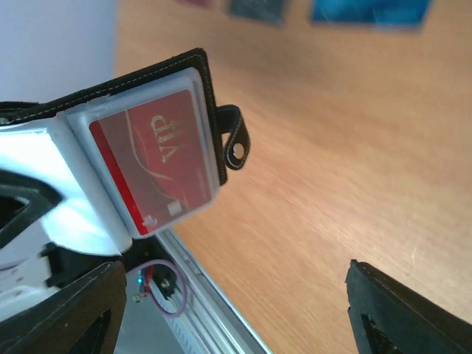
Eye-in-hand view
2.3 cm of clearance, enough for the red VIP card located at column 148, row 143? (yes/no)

no

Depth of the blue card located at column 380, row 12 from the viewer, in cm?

approximately 18.5 cm

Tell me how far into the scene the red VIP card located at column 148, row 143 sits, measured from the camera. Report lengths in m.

approximately 0.145 m

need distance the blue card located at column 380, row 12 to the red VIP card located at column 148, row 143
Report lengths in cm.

approximately 16.9 cm

